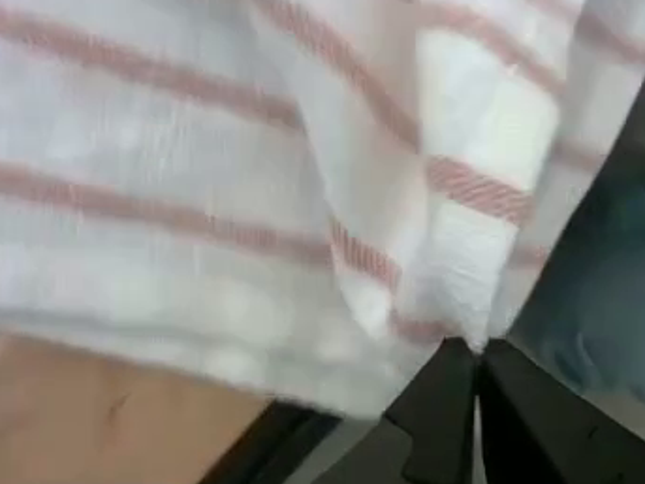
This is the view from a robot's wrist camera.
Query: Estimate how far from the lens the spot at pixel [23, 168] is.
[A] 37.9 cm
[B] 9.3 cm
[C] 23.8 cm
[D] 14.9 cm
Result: D
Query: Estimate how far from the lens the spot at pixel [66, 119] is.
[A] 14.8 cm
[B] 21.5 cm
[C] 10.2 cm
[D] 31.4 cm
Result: A
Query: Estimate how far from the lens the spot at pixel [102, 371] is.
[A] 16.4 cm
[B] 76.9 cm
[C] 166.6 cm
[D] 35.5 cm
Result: A
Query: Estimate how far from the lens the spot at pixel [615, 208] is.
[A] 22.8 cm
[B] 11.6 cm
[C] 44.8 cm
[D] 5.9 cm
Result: C
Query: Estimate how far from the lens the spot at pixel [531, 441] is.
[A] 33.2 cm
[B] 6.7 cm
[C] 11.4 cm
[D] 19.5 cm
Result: B
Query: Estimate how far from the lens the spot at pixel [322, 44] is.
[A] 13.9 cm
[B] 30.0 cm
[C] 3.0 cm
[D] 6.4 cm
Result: A
